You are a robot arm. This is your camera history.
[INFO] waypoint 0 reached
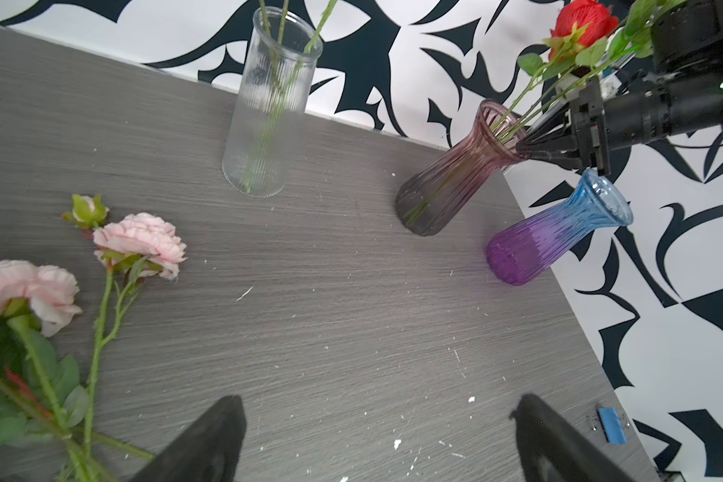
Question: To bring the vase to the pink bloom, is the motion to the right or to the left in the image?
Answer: left

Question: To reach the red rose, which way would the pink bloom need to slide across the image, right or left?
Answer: right

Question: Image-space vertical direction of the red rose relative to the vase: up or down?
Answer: up

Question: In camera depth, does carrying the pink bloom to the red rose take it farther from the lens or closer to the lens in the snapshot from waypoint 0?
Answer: farther

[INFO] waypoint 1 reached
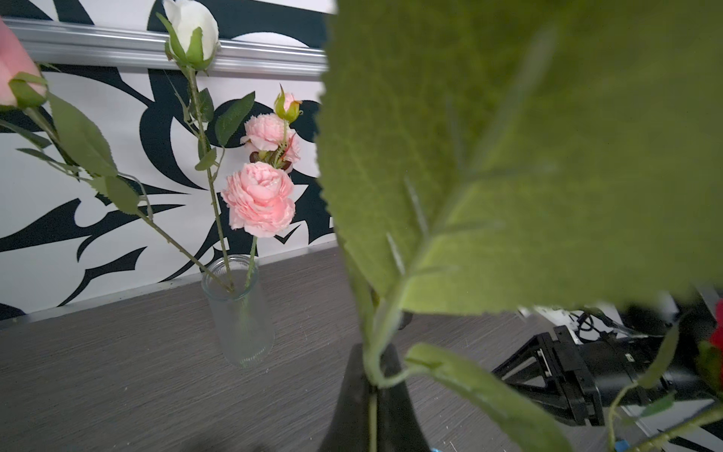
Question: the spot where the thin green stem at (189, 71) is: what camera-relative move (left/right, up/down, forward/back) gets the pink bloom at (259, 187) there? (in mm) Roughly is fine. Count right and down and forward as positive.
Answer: -94, -126, +32

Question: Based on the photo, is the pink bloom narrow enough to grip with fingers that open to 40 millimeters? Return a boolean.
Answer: false

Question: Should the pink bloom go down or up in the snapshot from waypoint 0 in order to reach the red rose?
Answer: up

